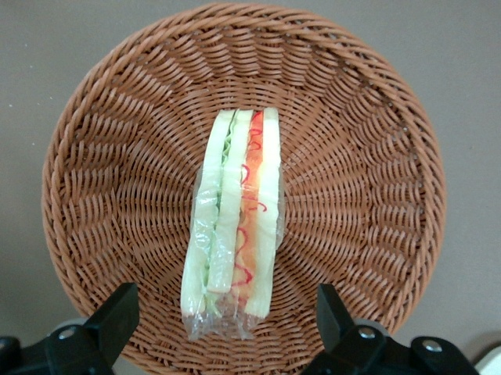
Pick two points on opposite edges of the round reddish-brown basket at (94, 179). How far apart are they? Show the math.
Physical size ≈ 28.9 cm
Edges: (42, 189), (445, 189)
Apparent size = 445 - 42 = 403 px
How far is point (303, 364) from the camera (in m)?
0.24
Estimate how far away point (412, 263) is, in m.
0.22
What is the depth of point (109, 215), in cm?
25.9
